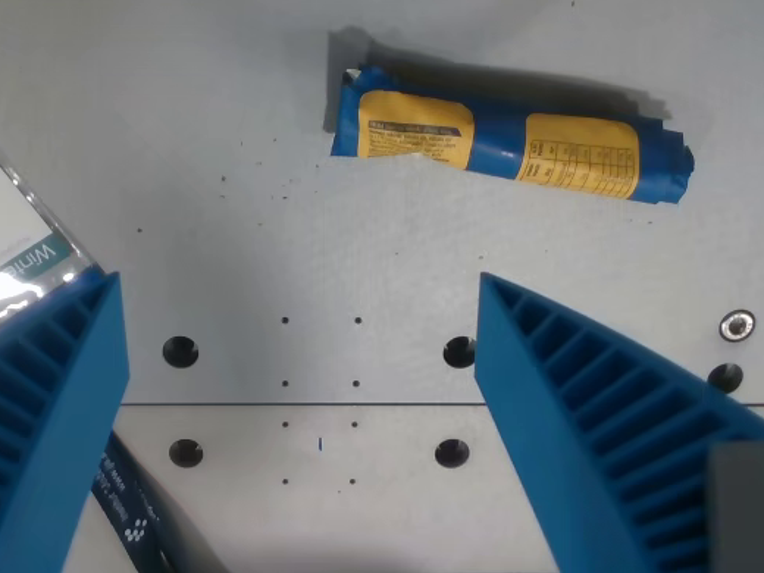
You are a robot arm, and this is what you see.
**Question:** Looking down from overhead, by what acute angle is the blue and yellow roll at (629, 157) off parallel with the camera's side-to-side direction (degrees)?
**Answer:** 10°

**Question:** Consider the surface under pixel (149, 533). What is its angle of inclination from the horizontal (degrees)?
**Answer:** 42°

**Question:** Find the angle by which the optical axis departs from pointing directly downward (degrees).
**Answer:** 26°

